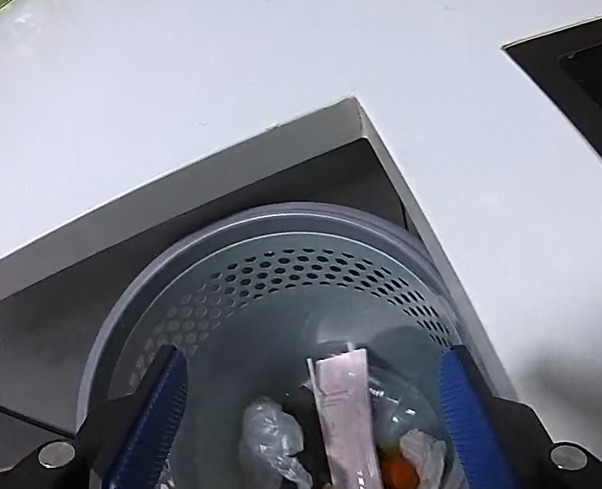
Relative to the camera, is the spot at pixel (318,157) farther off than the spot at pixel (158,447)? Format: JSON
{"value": true}
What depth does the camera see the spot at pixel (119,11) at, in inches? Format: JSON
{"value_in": 16.9}
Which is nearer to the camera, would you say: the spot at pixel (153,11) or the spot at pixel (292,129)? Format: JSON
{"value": "spot at pixel (292,129)"}
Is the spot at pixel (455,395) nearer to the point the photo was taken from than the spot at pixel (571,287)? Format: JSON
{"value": true}
